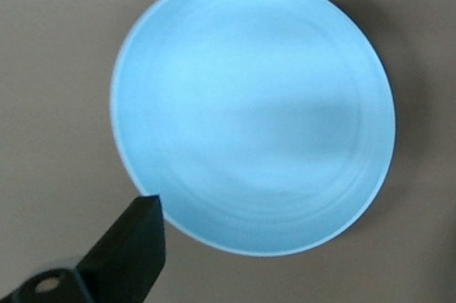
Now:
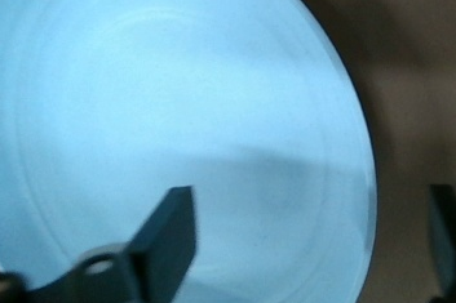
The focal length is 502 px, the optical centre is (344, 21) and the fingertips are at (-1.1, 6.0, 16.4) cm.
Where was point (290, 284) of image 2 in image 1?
[341, 178]
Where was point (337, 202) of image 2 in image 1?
[368, 125]
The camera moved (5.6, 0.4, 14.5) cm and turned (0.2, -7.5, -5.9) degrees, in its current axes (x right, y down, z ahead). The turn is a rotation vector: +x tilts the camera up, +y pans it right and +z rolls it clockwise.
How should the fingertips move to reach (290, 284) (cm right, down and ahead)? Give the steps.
Same point in image 1: (341, 178)
Lens distortion: small
Without the rotation = (341, 178) rotated by (-0.2, 7.5, 5.9) degrees = (391, 183)
Parallax in x = 391 - 290 = 101 px
Pixels from centre = 391 - 344 = 47 px
Depth = (focal length * move right - pixels from centre * move ahead) / parallax = (502 * 5.6 - 47 * 14.5) / 101 = (2811.2 - 681.5) / 101 = 2129.7 / 101 = 21.1 cm
Right of the camera = (x - centre x) * depth / focal length = (290 - 344) * 21.1 / 502 = -2.3 cm
Down from the camera = (y - centre y) * depth / focal length = (284 - 21) * 21.1 / 502 = 11.1 cm
From the fingertips = (right, down, depth) - fingertips = (-2.3, 11.1, 21.1) - (-1.1, 6.0, 16.4) = (-1.2, 5.1, 4.7) cm
If I closed now, would that point be between the fingertips? no
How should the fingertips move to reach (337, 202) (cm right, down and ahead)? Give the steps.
Same point in image 1: (368, 125)
Lens distortion: small
Without the rotation = (368, 125) rotated by (-0.2, 7.5, 5.9) degrees = (423, 134)
Parallax in x = 423 - 337 = 86 px
Pixels from centre = 423 - 344 = 79 px
Depth = (focal length * move right - pixels from centre * move ahead) / parallax = (502 * 5.6 - 79 * 14.5) / 86 = (2811.2 - 1145.5) / 86 = 1665.7 / 86 = 19.4 cm
Right of the camera = (x - centre x) * depth / focal length = (337 - 344) * 19.4 / 502 = -0.3 cm
Down from the camera = (y - centre y) * depth / focal length = (202 - 21) * 19.4 / 502 = 7.0 cm
From the fingertips = (right, down, depth) - fingertips = (-0.3, 7.0, 19.4) - (-1.1, 6.0, 16.4) = (0.8, 1.0, 3.0) cm
If I closed now, would that point be between the fingertips? no
